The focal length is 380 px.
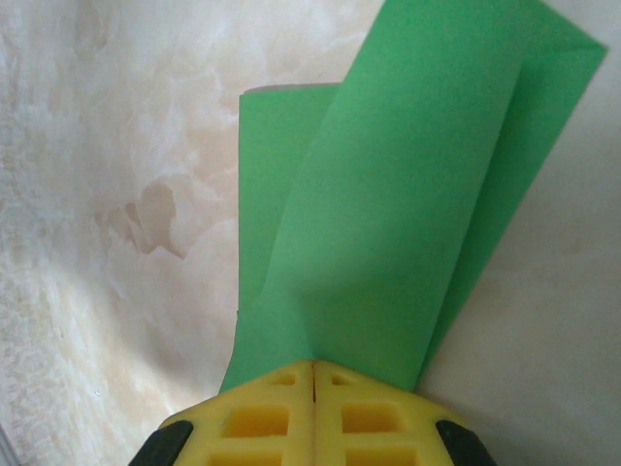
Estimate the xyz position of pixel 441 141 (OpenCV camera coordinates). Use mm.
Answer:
(22, -16, 64)

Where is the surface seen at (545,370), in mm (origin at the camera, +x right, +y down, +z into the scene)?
(38, 22, 61)

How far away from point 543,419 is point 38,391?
0.370 metres

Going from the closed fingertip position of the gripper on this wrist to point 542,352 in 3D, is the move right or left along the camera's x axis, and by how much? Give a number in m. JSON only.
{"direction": "right", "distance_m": 0.037}

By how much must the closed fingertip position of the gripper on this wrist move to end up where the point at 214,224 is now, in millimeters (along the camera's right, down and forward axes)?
(-30, -39, 24)

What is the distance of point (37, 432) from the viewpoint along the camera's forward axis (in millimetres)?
329

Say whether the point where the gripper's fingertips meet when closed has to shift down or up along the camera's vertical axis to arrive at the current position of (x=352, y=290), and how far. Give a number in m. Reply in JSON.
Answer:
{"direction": "up", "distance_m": 0.024}

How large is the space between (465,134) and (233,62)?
6.8 cm

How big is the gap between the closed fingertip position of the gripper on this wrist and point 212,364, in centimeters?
4.8

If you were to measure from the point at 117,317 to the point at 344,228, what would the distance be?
14.4 cm

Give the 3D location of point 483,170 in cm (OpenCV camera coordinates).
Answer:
(2.8, -1.1, 6.2)

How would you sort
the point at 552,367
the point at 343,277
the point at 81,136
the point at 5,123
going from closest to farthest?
the point at 552,367 < the point at 343,277 < the point at 81,136 < the point at 5,123

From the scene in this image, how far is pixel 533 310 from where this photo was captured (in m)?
0.062

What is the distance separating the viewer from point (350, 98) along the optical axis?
0.237ft

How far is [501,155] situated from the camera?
61 mm

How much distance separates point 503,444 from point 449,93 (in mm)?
62

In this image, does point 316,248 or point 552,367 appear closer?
point 552,367

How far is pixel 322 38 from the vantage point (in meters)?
0.082

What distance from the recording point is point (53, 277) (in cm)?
24.0

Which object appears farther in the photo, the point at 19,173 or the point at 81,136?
the point at 19,173

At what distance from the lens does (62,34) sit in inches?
7.12

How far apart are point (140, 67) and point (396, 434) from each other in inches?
5.55

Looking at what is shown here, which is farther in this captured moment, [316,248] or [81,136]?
[81,136]

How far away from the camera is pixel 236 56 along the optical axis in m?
0.101

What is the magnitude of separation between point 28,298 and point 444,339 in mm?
329

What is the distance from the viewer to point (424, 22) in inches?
2.39

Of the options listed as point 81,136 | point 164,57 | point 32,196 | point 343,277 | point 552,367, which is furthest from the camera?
point 32,196
